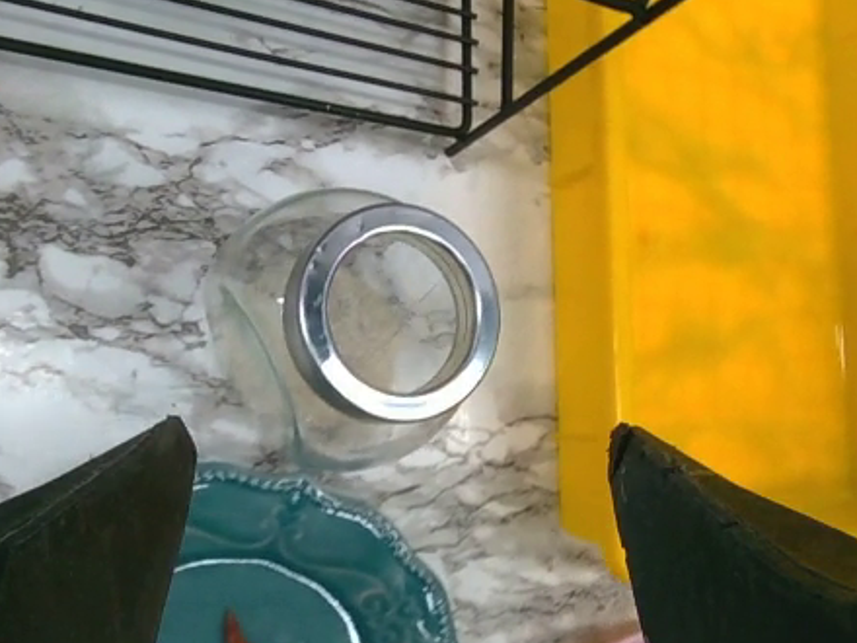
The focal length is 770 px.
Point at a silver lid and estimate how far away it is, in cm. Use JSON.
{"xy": [433, 234], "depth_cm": 24.3}
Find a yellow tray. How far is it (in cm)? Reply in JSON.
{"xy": [750, 223], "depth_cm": 45.1}
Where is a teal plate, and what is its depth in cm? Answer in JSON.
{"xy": [326, 585], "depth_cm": 31.4}
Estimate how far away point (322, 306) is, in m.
0.225
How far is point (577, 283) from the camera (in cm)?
36.0
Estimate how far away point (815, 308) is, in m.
0.469
